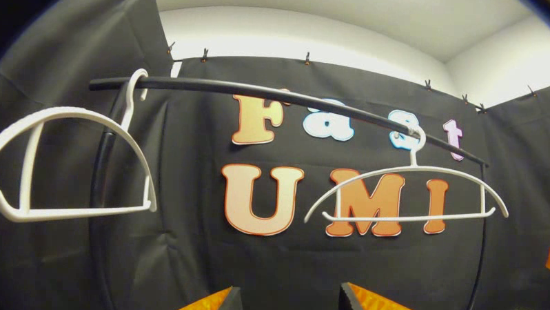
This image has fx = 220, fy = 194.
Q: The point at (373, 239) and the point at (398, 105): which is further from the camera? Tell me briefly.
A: The point at (398, 105).
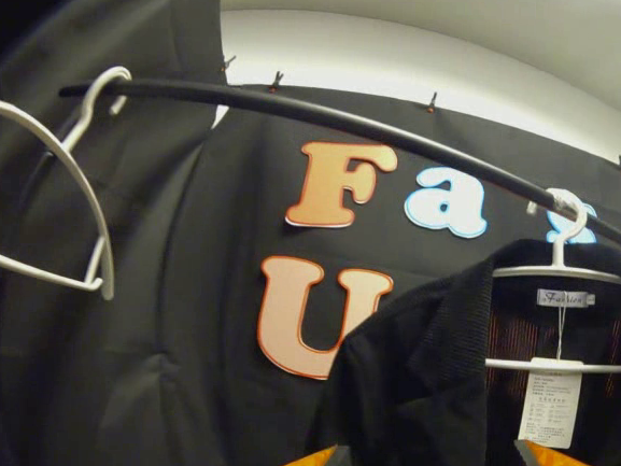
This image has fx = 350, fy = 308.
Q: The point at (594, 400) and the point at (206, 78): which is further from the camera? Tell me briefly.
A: The point at (206, 78).
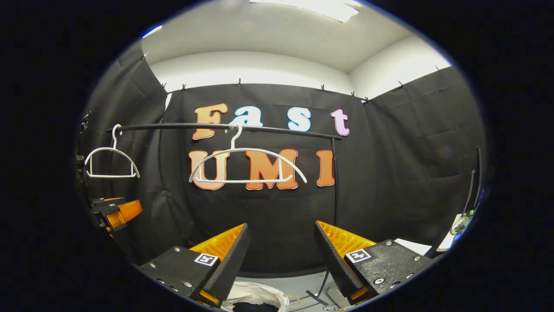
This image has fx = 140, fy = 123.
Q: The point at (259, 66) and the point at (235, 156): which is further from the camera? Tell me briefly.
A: The point at (259, 66).
